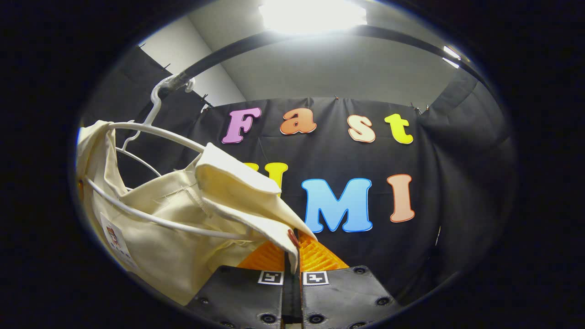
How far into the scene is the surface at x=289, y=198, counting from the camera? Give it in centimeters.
70.2 cm
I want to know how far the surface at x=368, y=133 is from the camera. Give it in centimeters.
77.3 cm
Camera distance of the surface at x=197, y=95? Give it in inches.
37.7 in
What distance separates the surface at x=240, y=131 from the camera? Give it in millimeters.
922 mm
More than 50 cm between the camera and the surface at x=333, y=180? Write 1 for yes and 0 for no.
1
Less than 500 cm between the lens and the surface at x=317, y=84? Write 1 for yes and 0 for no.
1
